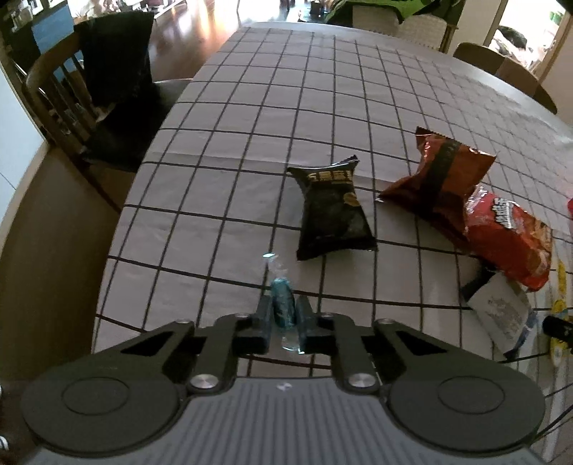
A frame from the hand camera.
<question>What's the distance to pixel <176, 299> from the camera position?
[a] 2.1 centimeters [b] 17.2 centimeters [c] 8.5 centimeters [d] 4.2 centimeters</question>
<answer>b</answer>
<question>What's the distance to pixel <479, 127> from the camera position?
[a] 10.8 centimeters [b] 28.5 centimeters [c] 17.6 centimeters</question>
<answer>b</answer>
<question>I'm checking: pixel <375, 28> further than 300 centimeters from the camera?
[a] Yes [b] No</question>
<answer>b</answer>
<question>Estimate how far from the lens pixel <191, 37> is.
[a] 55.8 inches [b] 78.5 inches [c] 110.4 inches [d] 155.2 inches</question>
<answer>b</answer>
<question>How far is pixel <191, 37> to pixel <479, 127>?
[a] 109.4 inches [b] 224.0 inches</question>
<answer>a</answer>
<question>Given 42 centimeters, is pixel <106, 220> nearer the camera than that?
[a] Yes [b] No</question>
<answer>b</answer>
